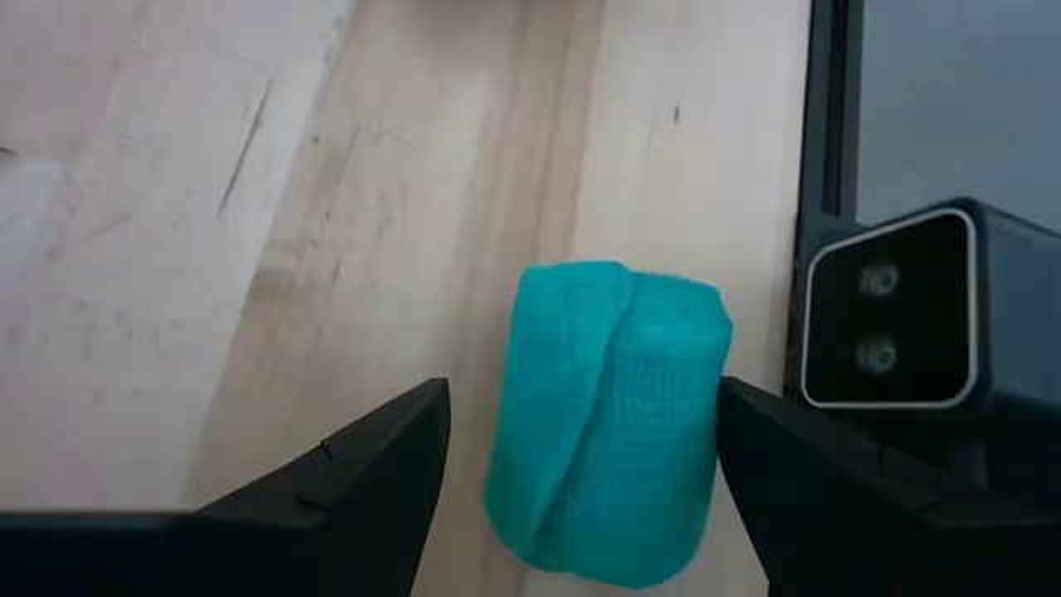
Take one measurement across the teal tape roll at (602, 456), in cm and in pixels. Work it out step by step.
Actual span ≈ 4.0 cm
Edge pixels: (501, 406), (714, 439)
Span in the image = √((714 − 501)² + (439 − 406)²) = 216 px
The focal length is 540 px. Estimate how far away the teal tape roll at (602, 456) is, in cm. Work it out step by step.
Distance = focal length × actual span ÷ span in the image = 540 × 4.0 ÷ 216 = 10.0 cm
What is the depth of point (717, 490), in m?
0.14
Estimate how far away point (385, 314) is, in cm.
13.1
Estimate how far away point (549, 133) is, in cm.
15.0
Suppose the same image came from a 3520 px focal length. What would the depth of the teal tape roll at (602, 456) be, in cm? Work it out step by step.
Distance = focal length × actual span ÷ span in the image = 3520 × 4.0 ÷ 216 = 65.2 cm
